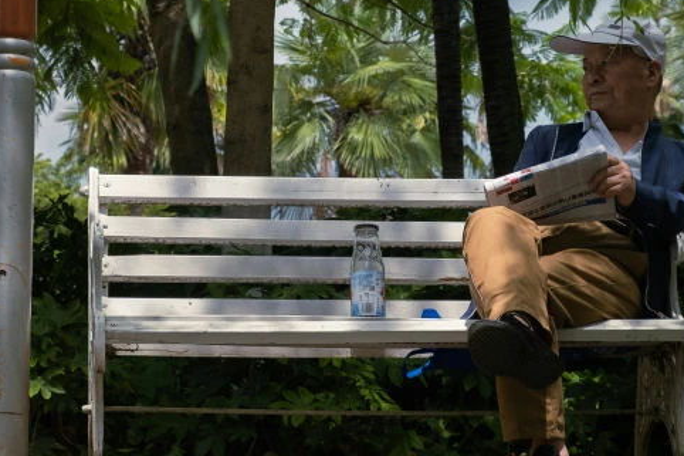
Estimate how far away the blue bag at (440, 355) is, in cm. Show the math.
Edge pixels: (425, 308), (424, 374)
Physical size ≈ 22.2 cm
Size in the image = √((425 − 424)² + (374 − 308)²) = 66 px
Focal length ≈ 1380 px
Depth = focal length × physical size / size in the image = 1380 × 22.2 / 66 = 464.2 cm
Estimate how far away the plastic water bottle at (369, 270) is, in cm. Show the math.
Edge pixels: (366, 223), (367, 317)
Physical size ≈ 32.3 cm
Size in the image = √((367 − 366)² + (317 − 223)²) = 94 px
Depth = focal length × physical size / size in the image = 1380 × 32.3 / 94 = 474.2 cm
